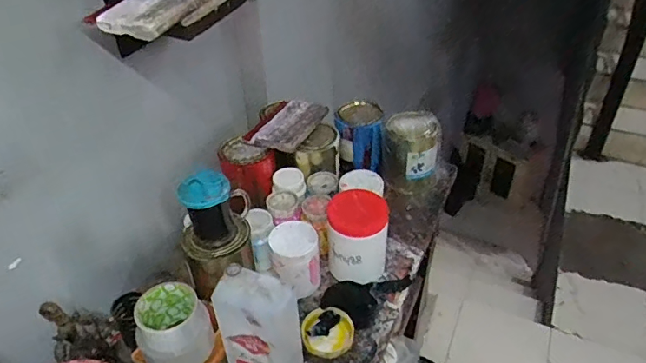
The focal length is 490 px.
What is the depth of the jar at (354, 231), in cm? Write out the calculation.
Edges: (359, 189), (359, 283)
Actual size ≈ 16.3 cm
Size in pixels = 283 − 189 = 94 px
Distance = focal length × actual size / size in pixels = 490 × 16.3 / 94 = 85.0 cm
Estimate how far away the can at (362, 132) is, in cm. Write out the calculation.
Edges: (359, 100), (359, 169)
Actual size ≈ 15.3 cm
Size in pixels = 169 − 100 = 69 px
Distance = focal length × actual size / size in pixels = 490 × 15.3 / 69 = 108.7 cm
